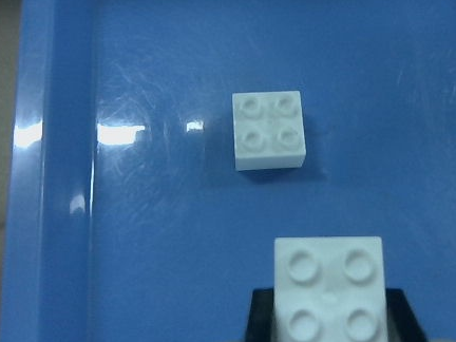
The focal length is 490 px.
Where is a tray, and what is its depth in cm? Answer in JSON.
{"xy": [412, 13], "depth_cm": 27.3}
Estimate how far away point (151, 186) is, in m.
0.228
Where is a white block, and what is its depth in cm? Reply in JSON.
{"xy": [329, 279], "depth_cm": 14.3}
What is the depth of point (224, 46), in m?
0.256
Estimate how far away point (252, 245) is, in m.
0.222
